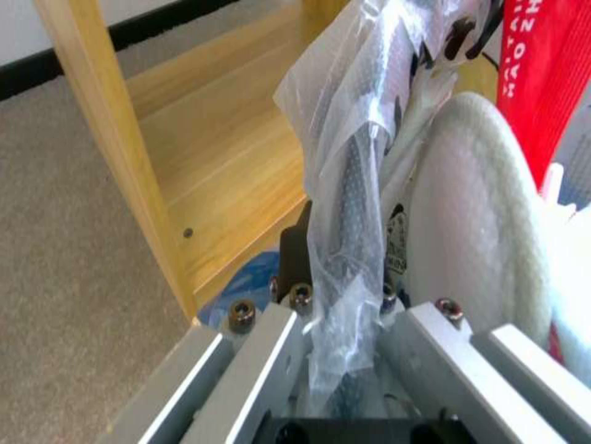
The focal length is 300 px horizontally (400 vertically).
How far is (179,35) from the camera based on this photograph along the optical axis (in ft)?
2.82

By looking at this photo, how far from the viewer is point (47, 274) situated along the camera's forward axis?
49.9cm

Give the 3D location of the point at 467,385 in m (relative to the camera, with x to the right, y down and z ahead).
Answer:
(0.039, 0.027, 0.068)

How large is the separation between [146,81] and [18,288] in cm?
33.6

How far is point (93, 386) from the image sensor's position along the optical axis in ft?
1.40

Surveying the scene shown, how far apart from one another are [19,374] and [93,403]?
0.384 ft

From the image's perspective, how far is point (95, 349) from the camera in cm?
44.9

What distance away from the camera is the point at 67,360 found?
0.44 m

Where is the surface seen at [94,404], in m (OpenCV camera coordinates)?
(-0.279, 0.189, 0.415)

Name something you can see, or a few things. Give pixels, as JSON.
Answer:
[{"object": "white slipper", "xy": [473, 228]}, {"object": "bag", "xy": [344, 185]}]

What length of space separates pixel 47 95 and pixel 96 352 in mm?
537

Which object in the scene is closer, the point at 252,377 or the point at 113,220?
the point at 252,377

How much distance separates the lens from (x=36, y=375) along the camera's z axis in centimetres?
42.8

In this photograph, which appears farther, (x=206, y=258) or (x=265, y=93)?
(x=265, y=93)

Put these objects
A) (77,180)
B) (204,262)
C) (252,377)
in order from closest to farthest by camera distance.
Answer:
(252,377) → (204,262) → (77,180)

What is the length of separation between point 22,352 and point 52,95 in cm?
49.2

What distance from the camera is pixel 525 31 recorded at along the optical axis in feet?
0.38

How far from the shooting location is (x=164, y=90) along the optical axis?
0.56 m
